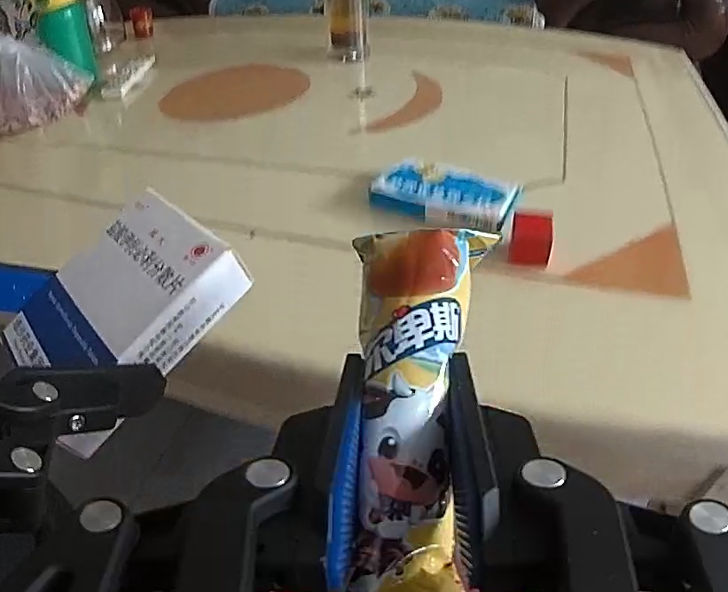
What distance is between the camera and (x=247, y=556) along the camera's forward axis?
6.6 cm

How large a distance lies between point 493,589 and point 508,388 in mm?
249

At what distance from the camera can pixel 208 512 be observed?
0.073 m

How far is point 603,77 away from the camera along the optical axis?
25.63 inches

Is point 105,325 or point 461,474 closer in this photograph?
point 461,474

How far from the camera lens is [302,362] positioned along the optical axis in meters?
0.334

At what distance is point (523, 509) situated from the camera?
2.93 inches

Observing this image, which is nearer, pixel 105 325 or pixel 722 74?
pixel 105 325

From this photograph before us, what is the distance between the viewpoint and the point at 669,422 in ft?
0.902

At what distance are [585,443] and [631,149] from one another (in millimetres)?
351

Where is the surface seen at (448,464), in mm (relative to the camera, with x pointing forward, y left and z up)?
(99, -15, -32)

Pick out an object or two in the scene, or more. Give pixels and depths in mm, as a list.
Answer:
- yellow snack wrapper (410, 336): 111 mm

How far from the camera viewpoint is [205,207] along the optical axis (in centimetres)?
46.4

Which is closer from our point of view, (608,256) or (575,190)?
(608,256)

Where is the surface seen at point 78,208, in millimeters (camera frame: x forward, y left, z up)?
(482, 284, 79)

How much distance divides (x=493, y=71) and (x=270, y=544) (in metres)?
0.709

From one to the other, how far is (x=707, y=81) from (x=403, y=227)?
4.426 feet

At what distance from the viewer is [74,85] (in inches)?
25.90
